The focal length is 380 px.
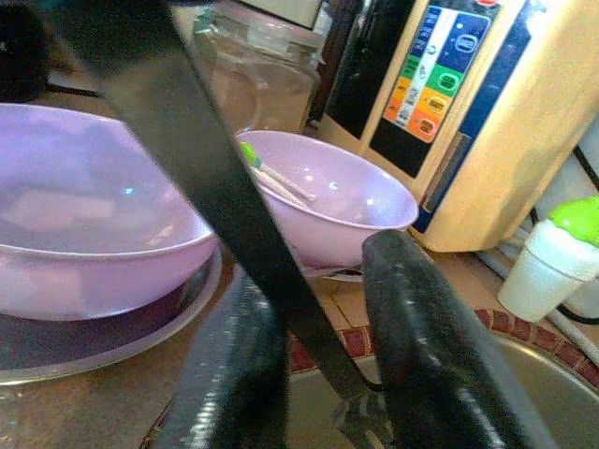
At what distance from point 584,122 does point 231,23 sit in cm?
32.6

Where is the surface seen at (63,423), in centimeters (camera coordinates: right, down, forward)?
(-8.7, 7.5, 13.8)

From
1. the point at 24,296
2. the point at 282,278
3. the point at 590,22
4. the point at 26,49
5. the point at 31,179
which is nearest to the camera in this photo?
the point at 282,278

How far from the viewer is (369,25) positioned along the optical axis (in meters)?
0.384

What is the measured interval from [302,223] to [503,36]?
0.201 m

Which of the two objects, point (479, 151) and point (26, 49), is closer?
point (479, 151)

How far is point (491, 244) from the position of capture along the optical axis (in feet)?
1.187

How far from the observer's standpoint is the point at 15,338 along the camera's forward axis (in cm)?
14.1

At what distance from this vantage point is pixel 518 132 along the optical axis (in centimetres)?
28.0

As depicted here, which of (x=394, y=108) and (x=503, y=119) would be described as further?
(x=394, y=108)

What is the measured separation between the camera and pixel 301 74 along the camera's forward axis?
36.8 cm

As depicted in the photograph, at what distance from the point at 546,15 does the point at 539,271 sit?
18.3 centimetres

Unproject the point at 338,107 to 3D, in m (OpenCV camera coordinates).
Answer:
(0.044, -0.126, 0.420)

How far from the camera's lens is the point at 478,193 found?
0.301 metres

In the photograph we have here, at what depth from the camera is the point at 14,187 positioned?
19.1 centimetres

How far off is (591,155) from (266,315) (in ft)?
1.345

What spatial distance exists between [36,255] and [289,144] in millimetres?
230

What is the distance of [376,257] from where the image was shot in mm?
83

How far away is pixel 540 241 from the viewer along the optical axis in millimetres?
290

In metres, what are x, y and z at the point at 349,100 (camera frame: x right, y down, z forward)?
(0.055, -0.128, 0.404)

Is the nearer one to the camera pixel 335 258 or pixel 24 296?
pixel 24 296

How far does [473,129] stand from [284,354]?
272mm

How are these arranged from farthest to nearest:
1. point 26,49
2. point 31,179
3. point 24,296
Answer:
point 26,49 > point 31,179 > point 24,296
